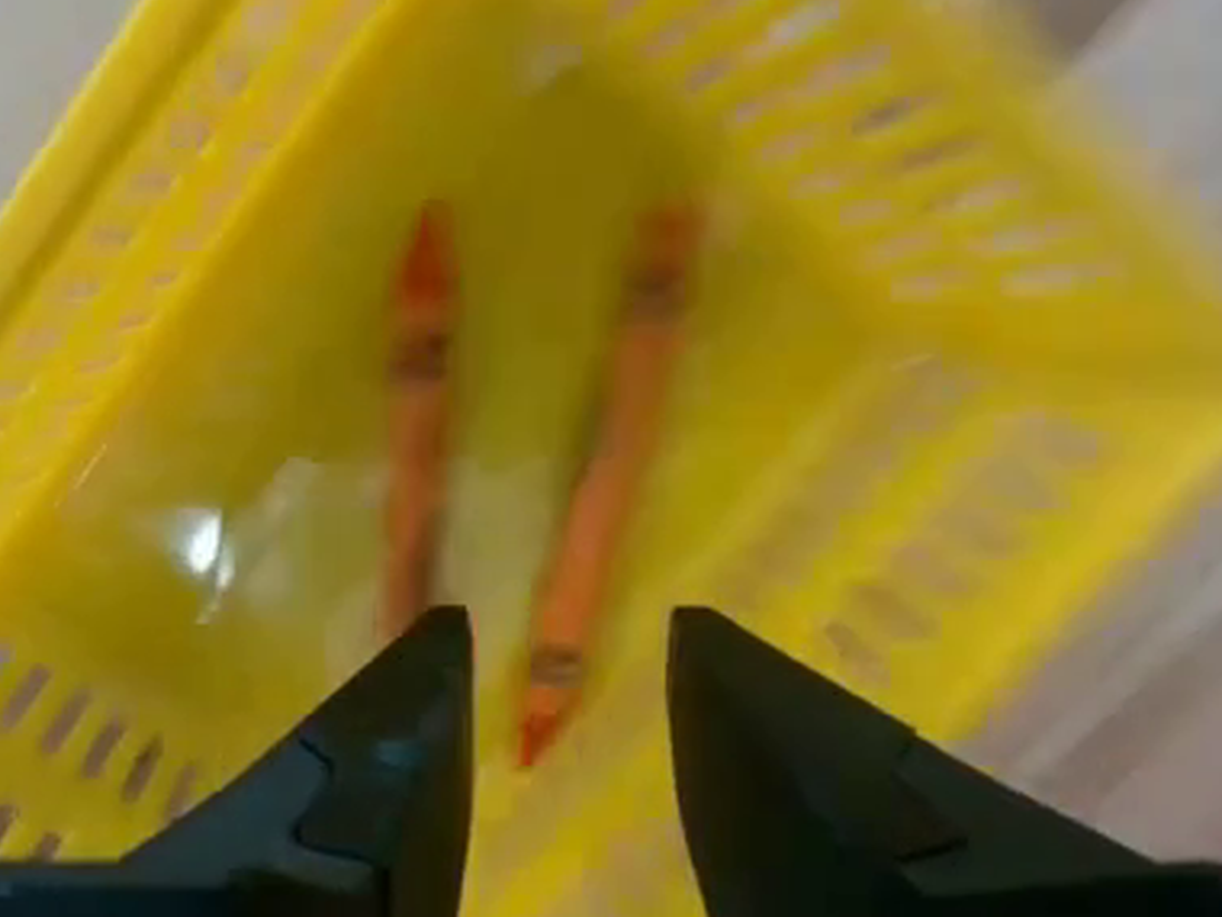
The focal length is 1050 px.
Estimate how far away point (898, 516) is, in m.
0.136
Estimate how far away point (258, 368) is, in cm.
15.7
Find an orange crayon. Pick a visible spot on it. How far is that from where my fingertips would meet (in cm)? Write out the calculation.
Where the fingertips would meet: at (582, 660), depth ≈ 11.0 cm
Orange crayon: at (667, 242), depth ≈ 15.2 cm
Ahead = object depth - fingertip depth = 15.2 - 11.0 = 4.2 cm
Right of the fingertips ≈ 1.6 cm
Down from the fingertips ≈ -5.3 cm
Distance = sqrt(ahead^2 + right^2 + down^2) = sqrt(4.2^2 + 1.6^2 + (-5.3)^2) = 6.9 cm
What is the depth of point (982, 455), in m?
0.130
